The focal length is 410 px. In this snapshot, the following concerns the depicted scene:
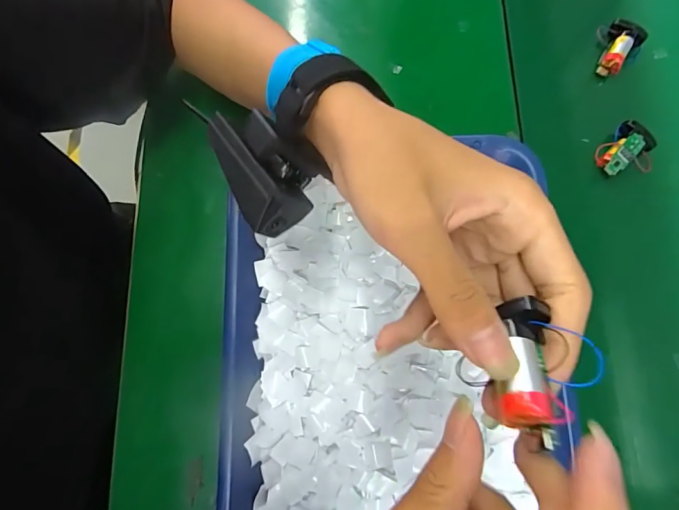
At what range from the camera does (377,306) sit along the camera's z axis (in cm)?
32.7

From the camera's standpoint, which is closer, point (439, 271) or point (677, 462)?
point (439, 271)

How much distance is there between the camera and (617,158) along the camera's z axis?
356mm

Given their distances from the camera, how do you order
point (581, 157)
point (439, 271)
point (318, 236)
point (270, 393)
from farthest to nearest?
point (581, 157), point (318, 236), point (270, 393), point (439, 271)

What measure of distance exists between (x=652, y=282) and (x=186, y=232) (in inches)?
15.69

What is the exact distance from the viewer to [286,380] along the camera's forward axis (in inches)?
12.30

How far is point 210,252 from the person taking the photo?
35.5cm

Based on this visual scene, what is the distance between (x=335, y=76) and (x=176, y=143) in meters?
0.21

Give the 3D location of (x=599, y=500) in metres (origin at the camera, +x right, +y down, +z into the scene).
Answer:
(0.068, 0.064, 0.108)

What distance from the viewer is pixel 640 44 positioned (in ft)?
1.28

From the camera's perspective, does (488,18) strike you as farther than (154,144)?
Yes

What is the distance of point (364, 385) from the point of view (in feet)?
1.02

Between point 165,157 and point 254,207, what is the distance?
0.20 metres

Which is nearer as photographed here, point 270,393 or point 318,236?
point 270,393

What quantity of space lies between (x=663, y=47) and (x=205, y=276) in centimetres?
48.0

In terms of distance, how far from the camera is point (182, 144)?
355mm

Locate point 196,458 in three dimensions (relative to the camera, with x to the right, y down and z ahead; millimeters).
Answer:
(-110, 155, 317)

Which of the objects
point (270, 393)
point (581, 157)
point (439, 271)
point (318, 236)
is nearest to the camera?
point (439, 271)

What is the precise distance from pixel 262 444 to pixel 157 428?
9.2 cm

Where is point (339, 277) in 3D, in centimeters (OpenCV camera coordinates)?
(0.0, 1.8, 33.4)

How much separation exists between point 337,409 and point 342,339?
0.169 ft

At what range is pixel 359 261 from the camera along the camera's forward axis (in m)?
0.34

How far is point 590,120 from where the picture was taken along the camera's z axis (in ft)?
1.25
